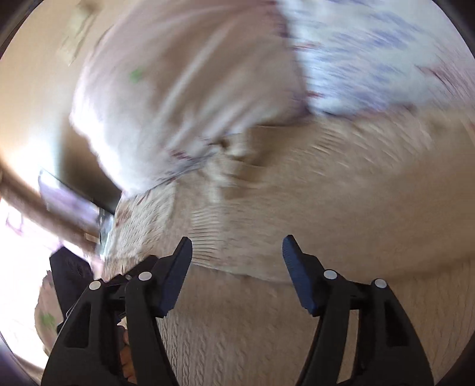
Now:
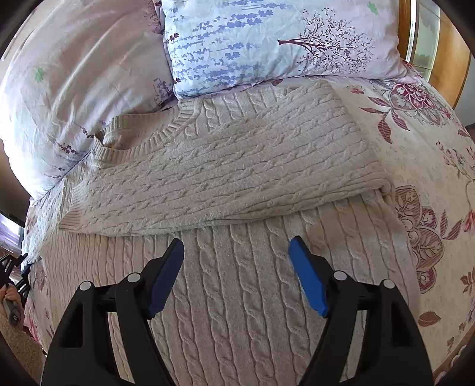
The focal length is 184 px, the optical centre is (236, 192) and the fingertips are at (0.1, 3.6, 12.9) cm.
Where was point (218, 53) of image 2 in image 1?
[368, 74]
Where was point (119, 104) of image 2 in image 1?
[249, 114]
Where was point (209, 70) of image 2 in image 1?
[356, 91]
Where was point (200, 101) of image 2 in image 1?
[345, 123]
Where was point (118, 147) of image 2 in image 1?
[253, 162]
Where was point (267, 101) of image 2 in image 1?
[414, 136]
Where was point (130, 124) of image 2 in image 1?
[264, 138]
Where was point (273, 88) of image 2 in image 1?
[416, 120]
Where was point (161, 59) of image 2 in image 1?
[289, 67]
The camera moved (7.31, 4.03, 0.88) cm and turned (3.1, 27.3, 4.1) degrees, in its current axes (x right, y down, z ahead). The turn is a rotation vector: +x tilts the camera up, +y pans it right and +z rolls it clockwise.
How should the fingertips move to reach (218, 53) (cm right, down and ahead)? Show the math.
Match in image 1: (368, 74)
Lens distortion: large, but it mostly cancels out here
Corrected for the turn = (368, 74) rotated by (-3.1, -27.3, -4.1) degrees = (255, 101)
Parallax in y = 101 - 53 = 48 px
Pixels from centre = 101 - 192 = -91 px
Depth = (focal length × move down - pixels from centre × move ahead) / parallax = (184 × 4.03 - (-91) × 0.88) / 48 = (741.52 - (-80.08)) / 48 = 821.6 / 48 = 17.1 cm
Right of the camera ≈ -2.1 cm
Down from the camera ≈ -16.6 cm
From the fingertips = (right, down, depth) - fingertips = (-2.1, -16.6, 17.1) - (0.1, 3.6, 12.9) = (-2.2, -20.2, 4.2) cm
Between the fingers? no
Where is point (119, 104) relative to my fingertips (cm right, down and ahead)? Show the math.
Match in image 1: (249, 114)
Lens distortion: too large to triangulate
Depth by eye ≈ 20.3 cm
Right of the camera ≈ -16.9 cm
Down from the camera ≈ -12.8 cm
From the fingertips = (right, down, depth) - fingertips = (-16.9, -12.8, 20.3) - (0.1, 3.6, 12.9) = (-17.0, -16.4, 7.4) cm
Between the fingers? no
